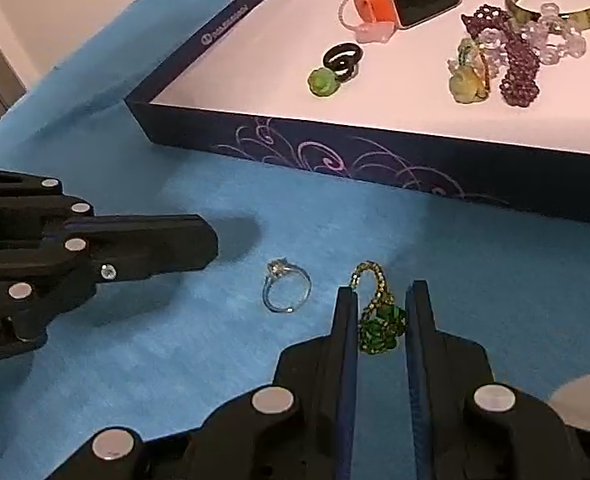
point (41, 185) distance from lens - 187 millimetres
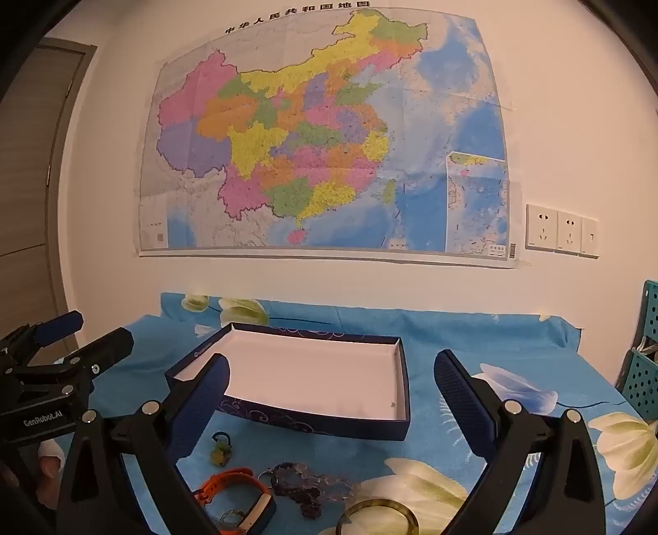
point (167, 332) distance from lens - 434 millimetres
